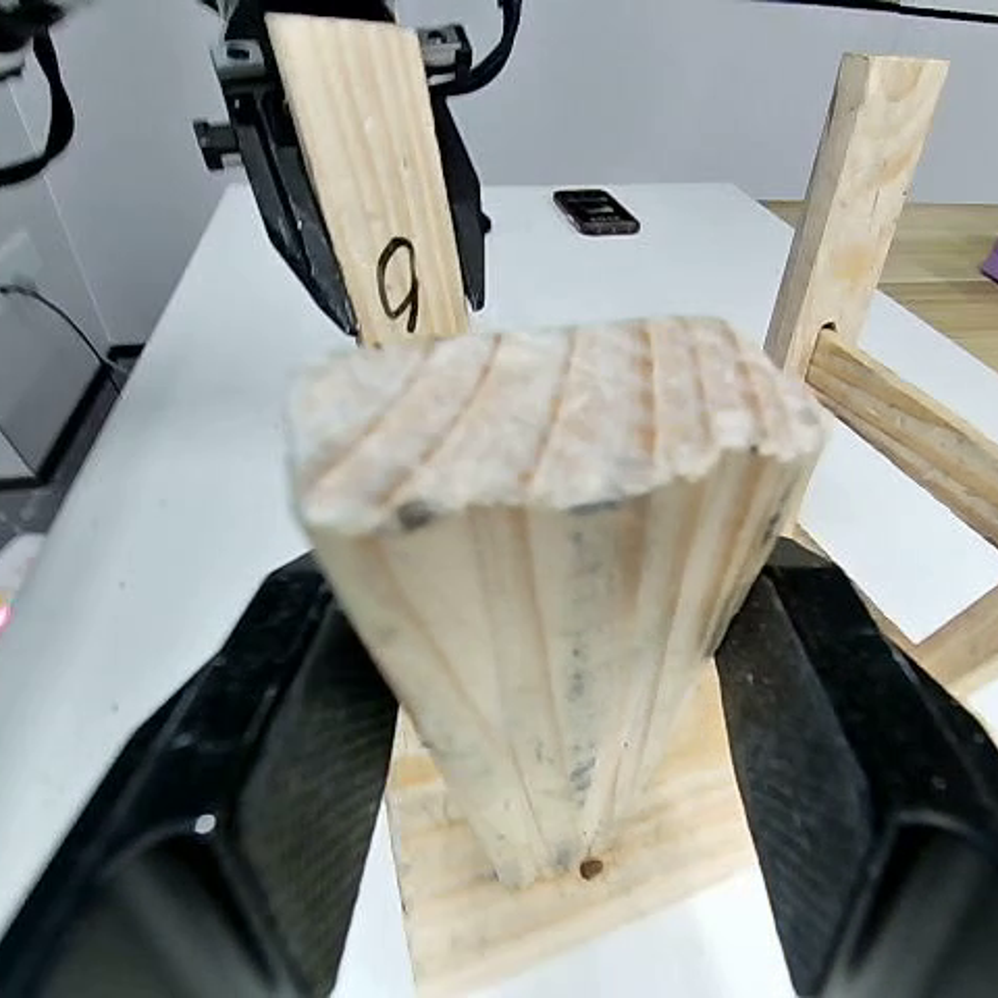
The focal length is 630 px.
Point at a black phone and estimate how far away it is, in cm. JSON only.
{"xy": [595, 208], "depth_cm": 77.5}
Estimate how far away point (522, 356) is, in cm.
7.0
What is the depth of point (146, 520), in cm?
35.8
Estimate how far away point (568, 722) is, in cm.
8.0
